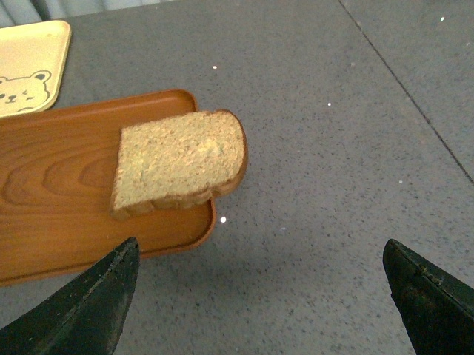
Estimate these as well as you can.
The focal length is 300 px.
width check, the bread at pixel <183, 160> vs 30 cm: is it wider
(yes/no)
no
